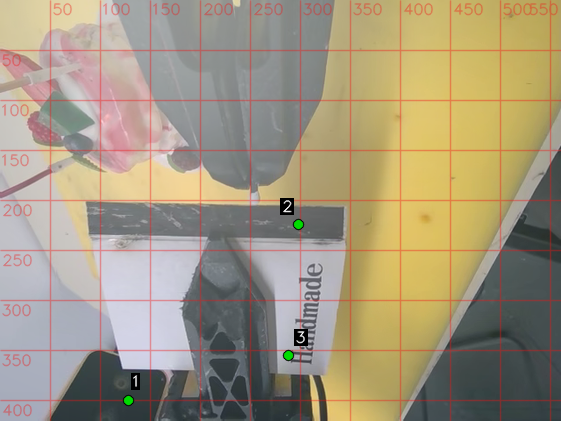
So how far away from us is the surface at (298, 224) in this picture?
Around 11.1 cm

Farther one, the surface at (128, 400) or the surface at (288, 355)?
The surface at (128, 400)

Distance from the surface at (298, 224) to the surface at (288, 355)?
Around 5.6 cm

